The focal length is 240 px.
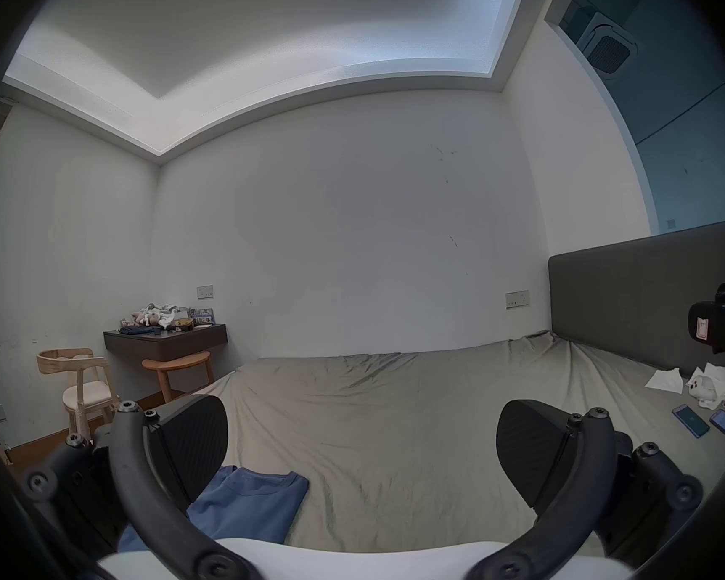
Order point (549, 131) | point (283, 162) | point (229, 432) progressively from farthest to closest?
1. point (283, 162)
2. point (549, 131)
3. point (229, 432)

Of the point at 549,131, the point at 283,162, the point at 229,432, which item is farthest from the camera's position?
the point at 283,162

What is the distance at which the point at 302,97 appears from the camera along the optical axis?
136.5cm

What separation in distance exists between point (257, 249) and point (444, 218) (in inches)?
48.62

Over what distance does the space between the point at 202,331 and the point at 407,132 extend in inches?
75.10

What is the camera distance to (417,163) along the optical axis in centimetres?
137.1

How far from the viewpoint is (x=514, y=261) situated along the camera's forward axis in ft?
4.284

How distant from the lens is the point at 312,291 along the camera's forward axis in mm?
1475

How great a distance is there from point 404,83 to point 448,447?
2057 millimetres

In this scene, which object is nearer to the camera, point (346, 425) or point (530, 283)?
point (346, 425)

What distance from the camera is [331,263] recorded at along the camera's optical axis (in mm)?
1454

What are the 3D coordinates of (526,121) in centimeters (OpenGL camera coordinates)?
(113.8, 115.6, -111.9)

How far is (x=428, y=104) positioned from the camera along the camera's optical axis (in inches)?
53.05

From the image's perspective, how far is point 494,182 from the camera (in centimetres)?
130.8

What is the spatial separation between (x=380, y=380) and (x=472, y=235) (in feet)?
3.260

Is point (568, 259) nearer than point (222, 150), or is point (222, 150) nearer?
point (568, 259)

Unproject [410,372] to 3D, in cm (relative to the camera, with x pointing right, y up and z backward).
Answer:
(23.0, -39.6, -109.6)

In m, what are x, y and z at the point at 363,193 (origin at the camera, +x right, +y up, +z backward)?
(0.006, 0.606, -1.420)

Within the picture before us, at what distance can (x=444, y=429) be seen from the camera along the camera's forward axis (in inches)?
23.31

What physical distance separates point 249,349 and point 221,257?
697 millimetres

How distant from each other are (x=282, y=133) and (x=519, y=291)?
1999 millimetres

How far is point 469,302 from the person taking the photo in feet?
4.437

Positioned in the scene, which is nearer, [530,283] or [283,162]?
[530,283]
